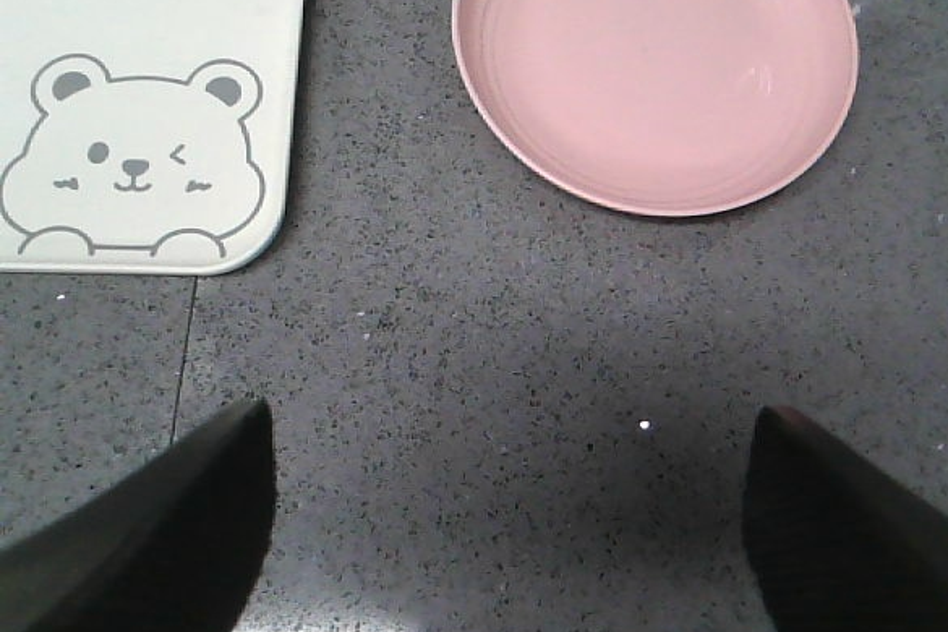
Measured at the fingertips, my distance to the pink plate located at (657, 49) is 33.6 centimetres.
